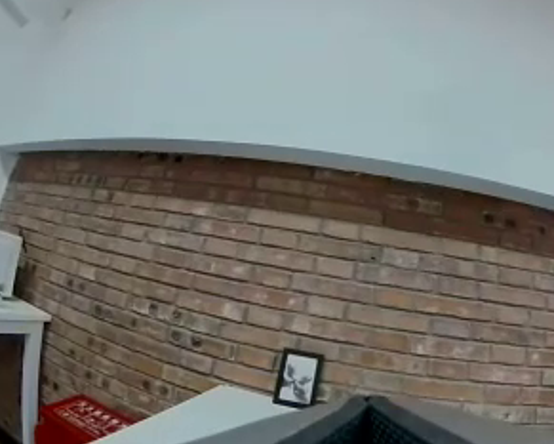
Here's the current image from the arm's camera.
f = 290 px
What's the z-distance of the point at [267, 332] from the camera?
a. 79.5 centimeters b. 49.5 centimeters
a
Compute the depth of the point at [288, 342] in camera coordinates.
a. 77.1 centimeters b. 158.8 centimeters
a
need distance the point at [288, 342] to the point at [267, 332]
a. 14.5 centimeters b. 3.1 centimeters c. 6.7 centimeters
c
